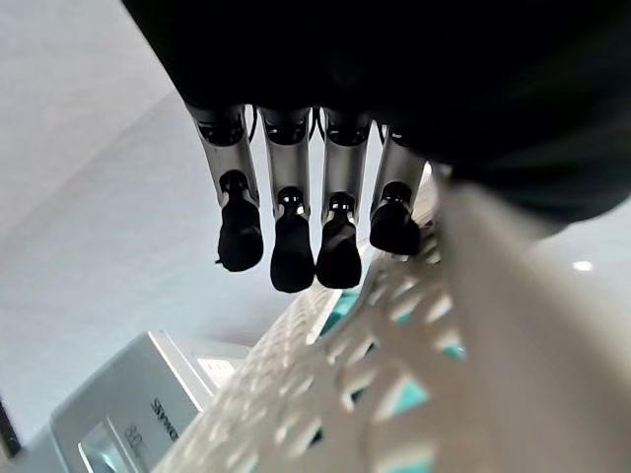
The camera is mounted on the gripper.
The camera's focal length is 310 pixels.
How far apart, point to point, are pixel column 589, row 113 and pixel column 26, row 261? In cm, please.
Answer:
126.9 centimeters
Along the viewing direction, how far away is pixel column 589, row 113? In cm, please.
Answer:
5.1 centimeters
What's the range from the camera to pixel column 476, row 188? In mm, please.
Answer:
75 millimeters
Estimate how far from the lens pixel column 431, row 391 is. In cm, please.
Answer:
11.3 centimeters
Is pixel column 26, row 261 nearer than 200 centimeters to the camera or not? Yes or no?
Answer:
yes
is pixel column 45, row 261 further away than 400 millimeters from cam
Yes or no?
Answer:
yes
